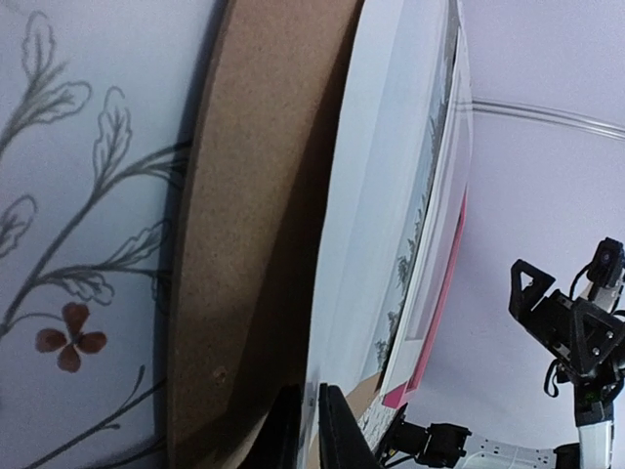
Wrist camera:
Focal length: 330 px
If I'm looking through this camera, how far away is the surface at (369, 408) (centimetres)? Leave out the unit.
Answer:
26.0
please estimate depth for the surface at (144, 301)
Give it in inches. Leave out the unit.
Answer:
2.1
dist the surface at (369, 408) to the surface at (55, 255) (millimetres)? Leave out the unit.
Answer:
284
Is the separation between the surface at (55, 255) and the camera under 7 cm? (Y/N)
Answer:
Y.
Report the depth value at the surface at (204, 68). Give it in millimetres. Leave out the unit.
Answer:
55
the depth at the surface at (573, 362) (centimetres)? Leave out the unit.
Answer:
22.4
